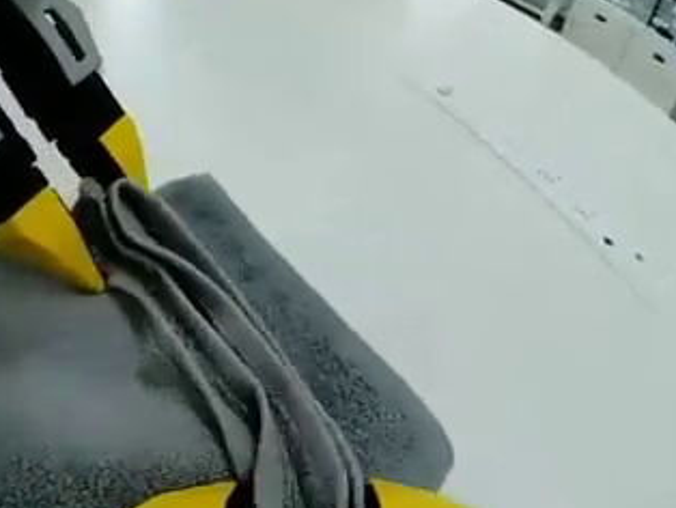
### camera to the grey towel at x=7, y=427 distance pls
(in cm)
About 11 cm.

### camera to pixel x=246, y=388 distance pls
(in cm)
About 13 cm.

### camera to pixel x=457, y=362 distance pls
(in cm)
About 20 cm.

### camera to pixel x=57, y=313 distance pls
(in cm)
About 14 cm.

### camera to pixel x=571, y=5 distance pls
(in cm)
About 209 cm.

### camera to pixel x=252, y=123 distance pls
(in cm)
About 30 cm.

